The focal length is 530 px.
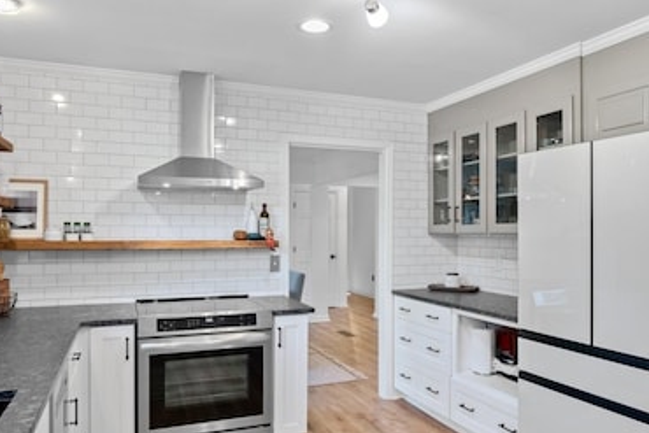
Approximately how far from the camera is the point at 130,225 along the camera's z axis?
3.63m

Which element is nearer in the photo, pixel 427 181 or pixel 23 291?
pixel 23 291

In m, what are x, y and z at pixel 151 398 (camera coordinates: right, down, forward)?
(-0.97, 1.03, 2.96)

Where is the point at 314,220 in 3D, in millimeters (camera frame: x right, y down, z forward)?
(-141, 63, 8237)

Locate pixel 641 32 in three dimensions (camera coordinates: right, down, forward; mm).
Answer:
(1603, -928, 2654)

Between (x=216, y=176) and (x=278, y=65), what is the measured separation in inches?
32.4

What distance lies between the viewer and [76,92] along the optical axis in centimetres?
353

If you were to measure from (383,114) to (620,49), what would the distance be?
193cm

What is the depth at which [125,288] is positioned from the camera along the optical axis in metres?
3.58

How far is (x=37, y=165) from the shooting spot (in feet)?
11.3

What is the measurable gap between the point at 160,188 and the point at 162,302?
0.76 metres

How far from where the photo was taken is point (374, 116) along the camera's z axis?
434 cm

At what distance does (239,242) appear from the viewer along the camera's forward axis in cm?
371

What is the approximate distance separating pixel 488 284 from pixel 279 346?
1.83 metres

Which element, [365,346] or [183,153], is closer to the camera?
[183,153]

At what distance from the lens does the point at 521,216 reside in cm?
276

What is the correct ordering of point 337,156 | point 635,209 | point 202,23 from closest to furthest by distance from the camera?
1. point 635,209
2. point 202,23
3. point 337,156

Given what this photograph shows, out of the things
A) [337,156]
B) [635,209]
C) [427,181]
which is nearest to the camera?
[635,209]

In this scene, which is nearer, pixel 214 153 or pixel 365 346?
pixel 214 153

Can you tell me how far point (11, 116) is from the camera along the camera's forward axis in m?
3.40

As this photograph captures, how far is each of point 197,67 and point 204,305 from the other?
1.56 meters

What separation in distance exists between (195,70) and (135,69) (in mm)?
390

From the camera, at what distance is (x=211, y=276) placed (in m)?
3.78
